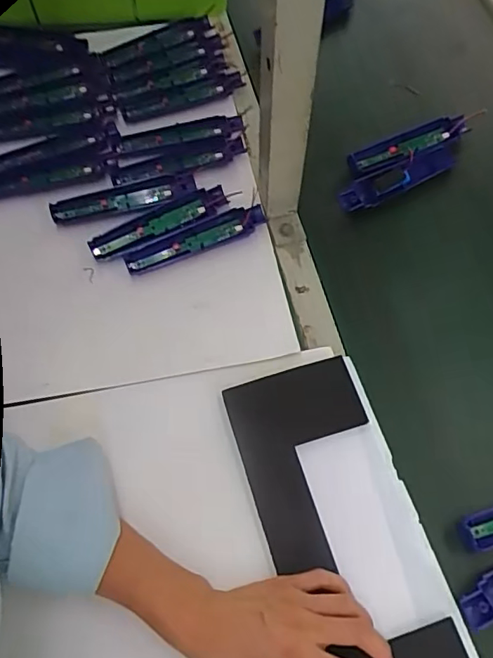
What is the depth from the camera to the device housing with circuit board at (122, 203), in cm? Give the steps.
Edge pixels: (51, 217), (195, 183)
Physical span across the view: about 17.7 cm
Span in the image = sqrt((195 - 51)^2 + (217 - 183)^2) = 148 px
Focal length: about 530 px
Depth = focal length * physical span / span in the image = 530 * 17.7 / 148 = 63.4 cm
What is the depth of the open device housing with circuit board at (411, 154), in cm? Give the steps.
Edge pixels: (350, 174), (485, 112)
Physical span across the view: about 18.8 cm
Span in the image = sqrt((485 - 350)^2 + (174 - 112)^2) = 149 px
Depth = focal length * physical span / span in the image = 530 * 18.8 / 149 = 66.9 cm
